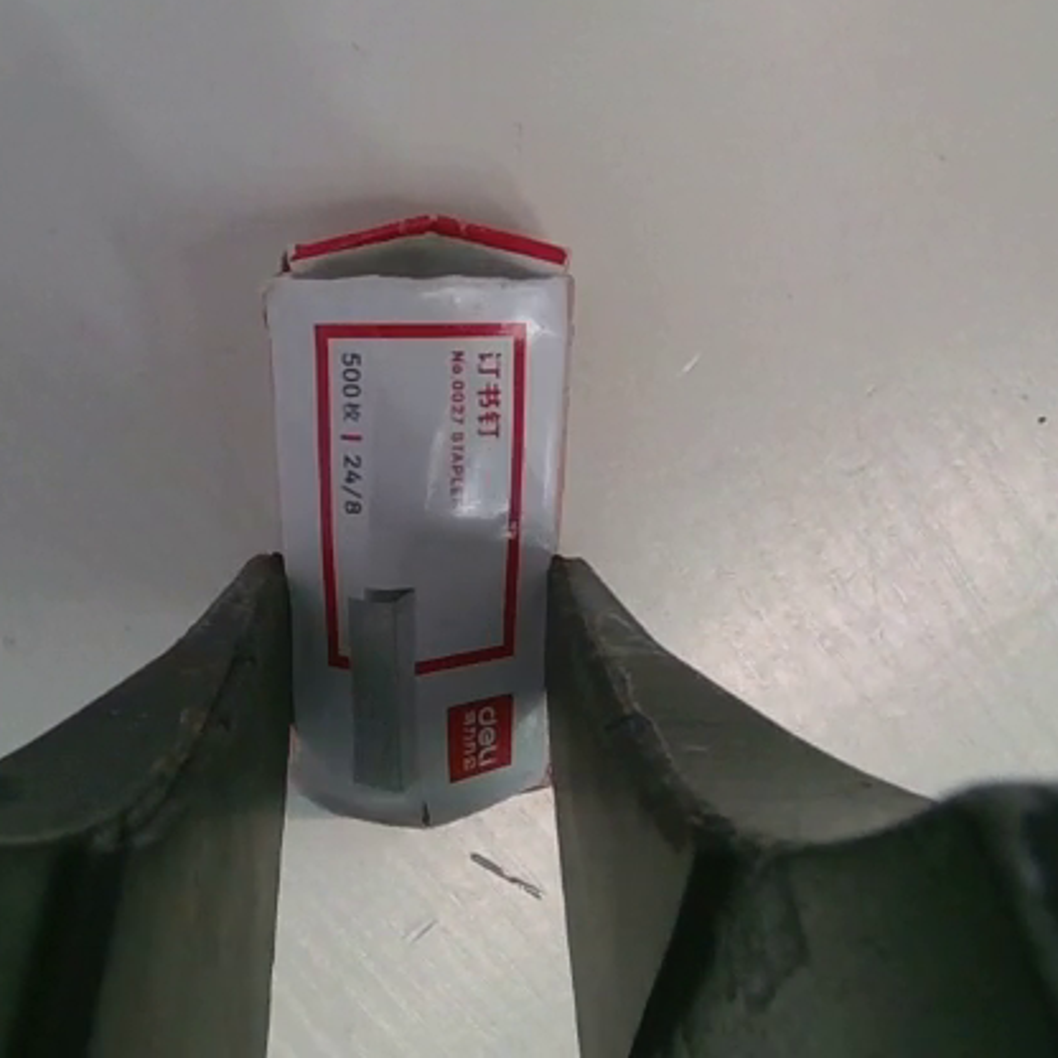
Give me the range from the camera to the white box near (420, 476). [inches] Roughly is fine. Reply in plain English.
Along the camera's viewing axis, the white box near (420, 476) is 5 inches out.
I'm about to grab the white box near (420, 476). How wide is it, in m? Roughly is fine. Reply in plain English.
To grasp the white box near (420, 476), the gripper must open about 0.03 meters.
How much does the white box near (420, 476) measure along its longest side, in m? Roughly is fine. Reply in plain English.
Measured end to end, the white box near (420, 476) is approximately 0.07 meters.
